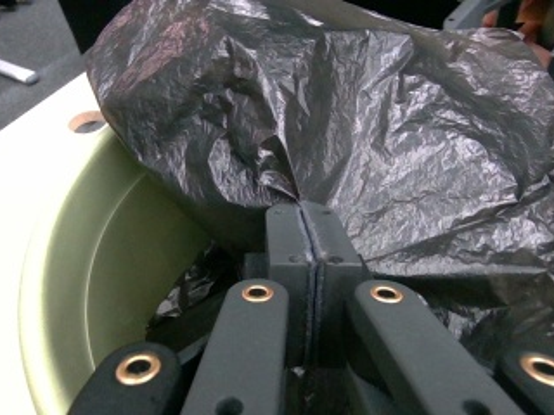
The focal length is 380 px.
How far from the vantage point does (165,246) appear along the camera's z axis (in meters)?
0.21

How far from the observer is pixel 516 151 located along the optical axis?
0.14 metres

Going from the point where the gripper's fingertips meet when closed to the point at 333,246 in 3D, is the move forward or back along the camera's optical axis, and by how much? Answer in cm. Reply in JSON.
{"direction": "back", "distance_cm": 2.7}

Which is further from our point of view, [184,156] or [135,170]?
[135,170]

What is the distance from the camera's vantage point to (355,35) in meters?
0.17

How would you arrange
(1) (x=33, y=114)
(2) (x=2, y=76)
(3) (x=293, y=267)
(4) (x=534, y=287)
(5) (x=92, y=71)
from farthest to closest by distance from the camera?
(2) (x=2, y=76) → (1) (x=33, y=114) → (5) (x=92, y=71) → (4) (x=534, y=287) → (3) (x=293, y=267)

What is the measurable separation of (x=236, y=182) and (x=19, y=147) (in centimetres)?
42.2

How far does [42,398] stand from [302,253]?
0.265ft

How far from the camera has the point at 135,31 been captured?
0.17m

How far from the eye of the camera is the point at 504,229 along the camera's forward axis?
0.381 ft

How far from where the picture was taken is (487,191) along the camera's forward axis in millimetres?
127

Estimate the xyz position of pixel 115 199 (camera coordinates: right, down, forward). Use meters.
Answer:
(-0.076, -0.004, 0.173)

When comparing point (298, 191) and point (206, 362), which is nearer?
point (206, 362)

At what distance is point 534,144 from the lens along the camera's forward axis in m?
0.14

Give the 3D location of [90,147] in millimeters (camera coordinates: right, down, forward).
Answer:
(-81, -26, 159)

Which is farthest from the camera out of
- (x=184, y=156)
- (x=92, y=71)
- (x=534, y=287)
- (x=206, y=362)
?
(x=92, y=71)

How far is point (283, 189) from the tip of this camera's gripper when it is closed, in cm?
2.0

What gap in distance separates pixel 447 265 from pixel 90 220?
5.41 inches

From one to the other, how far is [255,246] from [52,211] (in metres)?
0.08

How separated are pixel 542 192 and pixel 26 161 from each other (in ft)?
1.57

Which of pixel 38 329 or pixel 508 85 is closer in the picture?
pixel 38 329

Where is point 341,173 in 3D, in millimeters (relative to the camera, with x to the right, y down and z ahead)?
(22, -12, 131)

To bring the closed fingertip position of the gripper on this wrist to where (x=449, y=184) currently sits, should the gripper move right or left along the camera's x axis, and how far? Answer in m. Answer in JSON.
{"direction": "right", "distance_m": 0.052}

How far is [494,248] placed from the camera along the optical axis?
110 millimetres

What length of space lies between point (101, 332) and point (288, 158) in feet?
0.35

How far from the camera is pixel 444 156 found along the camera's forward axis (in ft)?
0.45

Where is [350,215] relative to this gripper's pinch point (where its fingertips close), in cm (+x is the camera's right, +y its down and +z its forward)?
(1.7, -0.4, 0.8)
